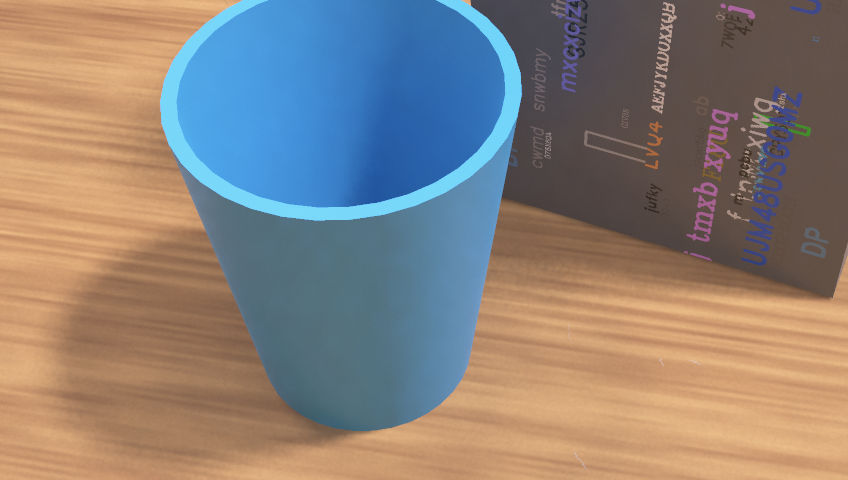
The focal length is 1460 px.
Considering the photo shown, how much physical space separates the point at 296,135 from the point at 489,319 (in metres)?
0.061

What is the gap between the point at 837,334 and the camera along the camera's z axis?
32.2 centimetres

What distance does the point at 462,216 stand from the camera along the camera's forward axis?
0.851ft

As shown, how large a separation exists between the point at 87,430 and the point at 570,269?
0.374 ft

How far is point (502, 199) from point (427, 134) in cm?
5.2

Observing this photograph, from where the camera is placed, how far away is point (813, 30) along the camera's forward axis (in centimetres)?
27.9

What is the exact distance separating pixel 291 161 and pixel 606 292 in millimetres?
79

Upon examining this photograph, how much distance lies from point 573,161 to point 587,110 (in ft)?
0.056

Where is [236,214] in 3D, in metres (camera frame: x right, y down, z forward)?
(-0.032, -0.004, 0.253)

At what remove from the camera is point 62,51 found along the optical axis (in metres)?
0.395

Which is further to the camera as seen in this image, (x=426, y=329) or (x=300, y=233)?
(x=426, y=329)

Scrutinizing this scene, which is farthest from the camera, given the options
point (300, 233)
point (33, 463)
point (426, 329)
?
point (33, 463)

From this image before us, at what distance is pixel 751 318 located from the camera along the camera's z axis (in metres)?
0.326

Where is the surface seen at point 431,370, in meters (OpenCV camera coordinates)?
(0.002, 0.027, 0.297)

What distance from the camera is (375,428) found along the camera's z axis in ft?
1.012

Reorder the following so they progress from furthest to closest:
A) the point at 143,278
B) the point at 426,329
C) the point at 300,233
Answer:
the point at 143,278 > the point at 426,329 > the point at 300,233

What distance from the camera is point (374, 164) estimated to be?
31.6 cm

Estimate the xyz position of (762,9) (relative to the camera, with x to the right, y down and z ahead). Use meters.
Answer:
(0.065, -0.044, 0.281)

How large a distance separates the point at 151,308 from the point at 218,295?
0.051 feet

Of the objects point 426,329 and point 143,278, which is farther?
point 143,278

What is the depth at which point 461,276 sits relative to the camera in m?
0.277

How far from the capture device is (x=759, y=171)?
1.019 feet

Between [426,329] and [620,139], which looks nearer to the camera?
[426,329]
